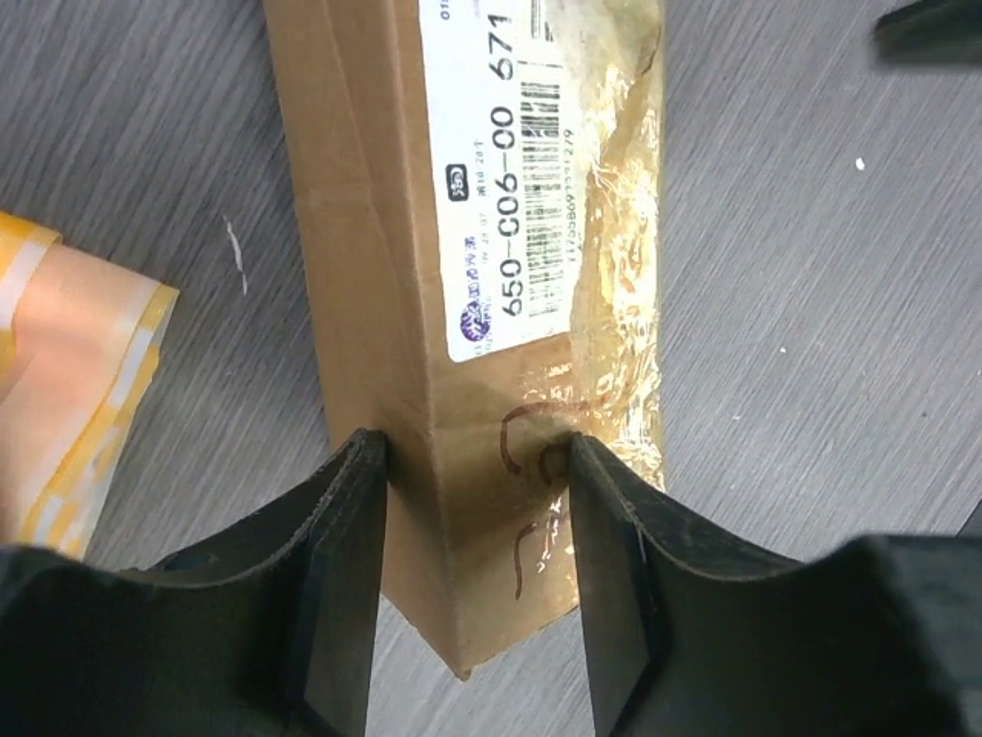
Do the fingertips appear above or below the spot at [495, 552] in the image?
Above.

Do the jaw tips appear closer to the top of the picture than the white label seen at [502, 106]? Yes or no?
No.

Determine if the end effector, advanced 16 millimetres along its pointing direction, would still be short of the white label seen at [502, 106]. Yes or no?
Yes.

